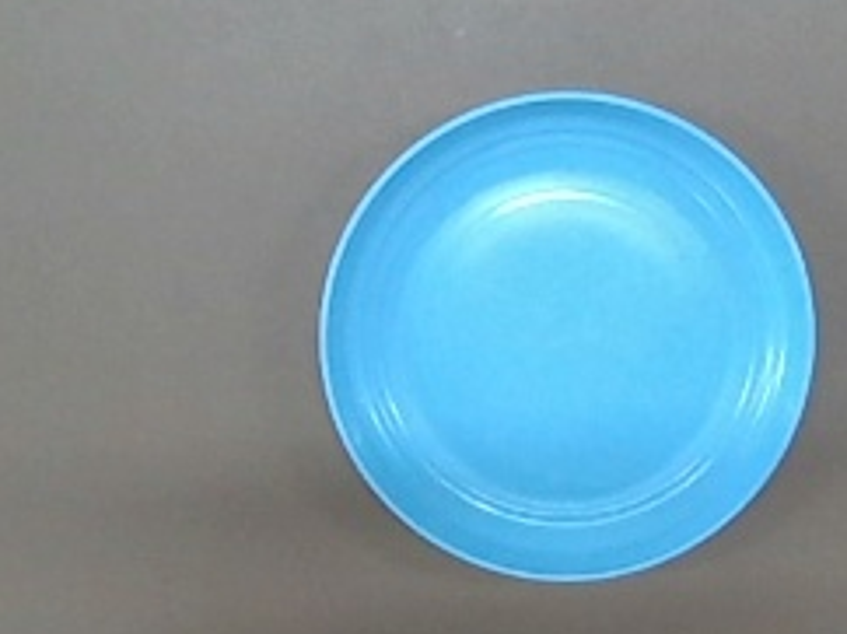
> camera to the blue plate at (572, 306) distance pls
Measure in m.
0.561 metres
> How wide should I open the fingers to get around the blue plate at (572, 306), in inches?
7.7 inches
